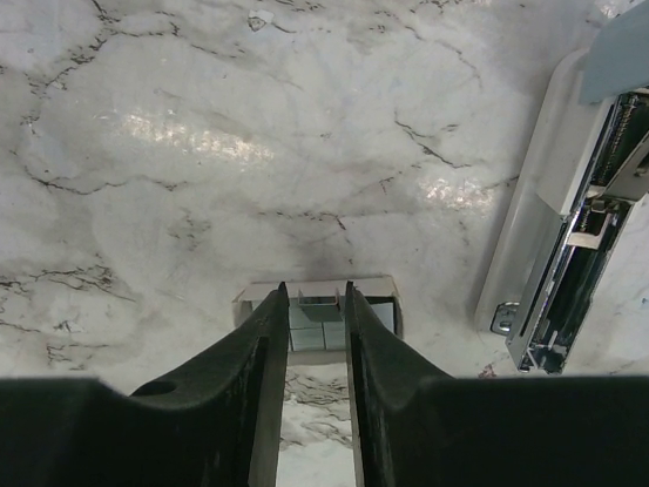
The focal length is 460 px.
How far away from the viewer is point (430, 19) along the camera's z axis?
13.1 centimetres

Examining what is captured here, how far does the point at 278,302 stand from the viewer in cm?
13.5

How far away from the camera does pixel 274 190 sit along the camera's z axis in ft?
0.513

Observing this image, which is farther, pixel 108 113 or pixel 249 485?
pixel 108 113

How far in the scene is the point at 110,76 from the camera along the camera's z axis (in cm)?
14.3

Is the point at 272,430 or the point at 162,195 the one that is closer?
the point at 272,430

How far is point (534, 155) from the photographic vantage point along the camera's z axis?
0.456 feet

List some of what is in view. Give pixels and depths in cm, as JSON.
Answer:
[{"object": "staples", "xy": [316, 329], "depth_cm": 17.3}, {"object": "stapler", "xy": [567, 228], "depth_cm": 12.7}]

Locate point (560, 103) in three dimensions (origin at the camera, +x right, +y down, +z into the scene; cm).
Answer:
(6.7, -4.0, 12.8)

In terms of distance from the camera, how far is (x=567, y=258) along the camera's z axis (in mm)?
133

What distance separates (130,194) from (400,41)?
0.335 ft

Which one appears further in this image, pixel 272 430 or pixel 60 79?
pixel 60 79

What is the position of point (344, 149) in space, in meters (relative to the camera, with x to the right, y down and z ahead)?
(0.006, -0.030, 0.149)

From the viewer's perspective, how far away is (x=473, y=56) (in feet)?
0.441

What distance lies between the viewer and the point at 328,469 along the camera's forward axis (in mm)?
219

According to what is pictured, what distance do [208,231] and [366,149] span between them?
6.3cm

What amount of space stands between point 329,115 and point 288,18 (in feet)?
0.099

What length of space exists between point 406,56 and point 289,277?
8.5 centimetres
